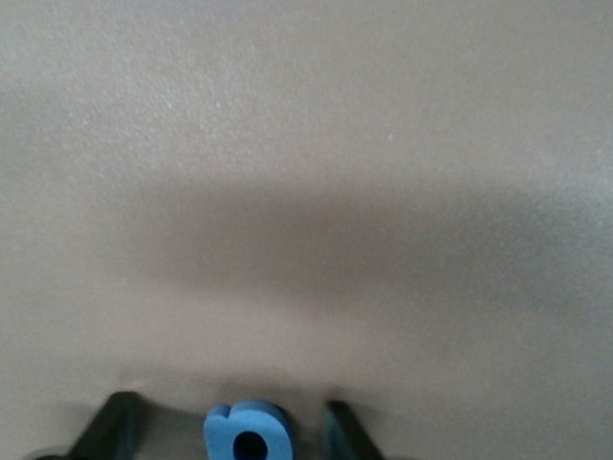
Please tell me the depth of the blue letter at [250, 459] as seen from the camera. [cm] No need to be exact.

about 15 cm

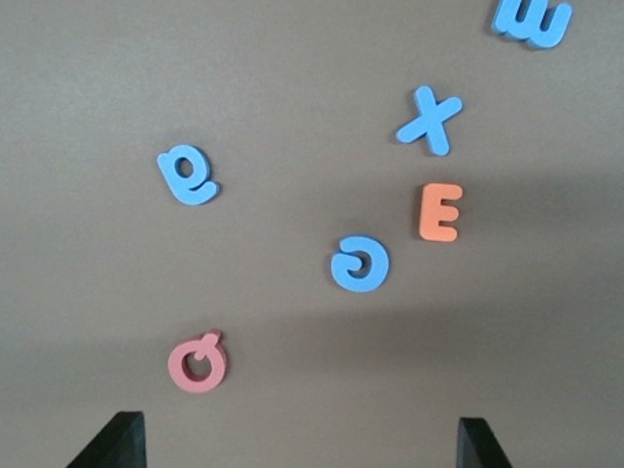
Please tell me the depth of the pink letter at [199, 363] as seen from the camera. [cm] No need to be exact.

about 32 cm

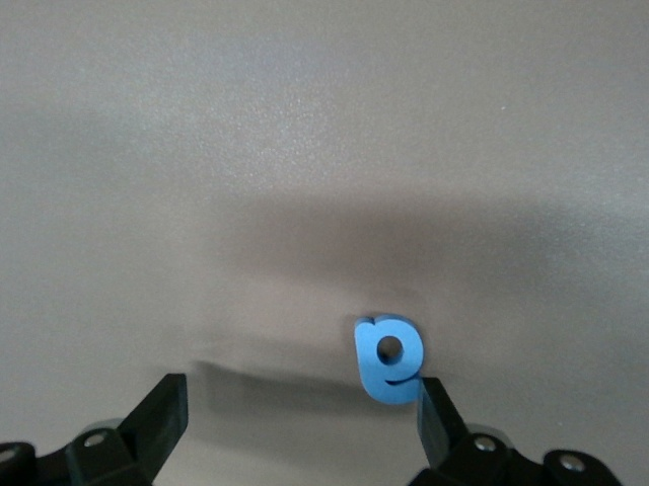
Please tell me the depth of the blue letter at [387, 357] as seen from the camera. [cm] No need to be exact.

about 15 cm

